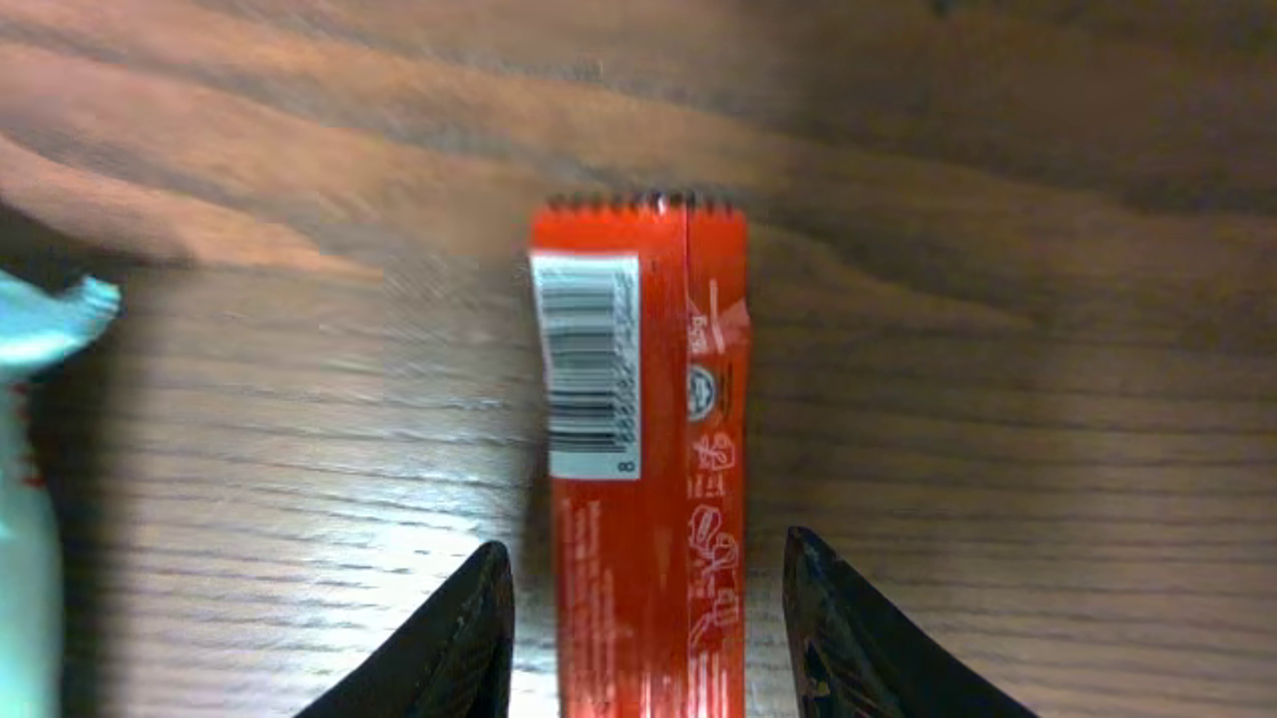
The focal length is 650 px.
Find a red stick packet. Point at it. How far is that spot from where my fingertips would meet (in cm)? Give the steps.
Where the fingertips would meet: at (631, 593), depth ≈ 9.5 cm
Red stick packet: at (635, 258), depth ≈ 9.6 cm
Forward = object depth − fingertip depth = 9.6 − 9.5 = 0.1 cm
Right of the fingertips ≈ 0.1 cm
Down from the fingertips ≈ -4.9 cm
Straight-line distance = √(forward² + right² + down²) = √(0.1² + 0.1² + (-4.9)²) = 4.9 cm
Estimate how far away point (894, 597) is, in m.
0.10
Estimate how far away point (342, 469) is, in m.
0.10
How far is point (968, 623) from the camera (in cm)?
10.5
